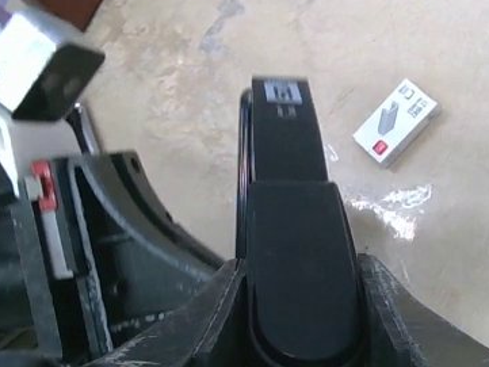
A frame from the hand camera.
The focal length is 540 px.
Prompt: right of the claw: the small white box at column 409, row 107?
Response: yes

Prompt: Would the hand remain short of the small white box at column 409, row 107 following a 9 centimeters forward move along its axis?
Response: yes

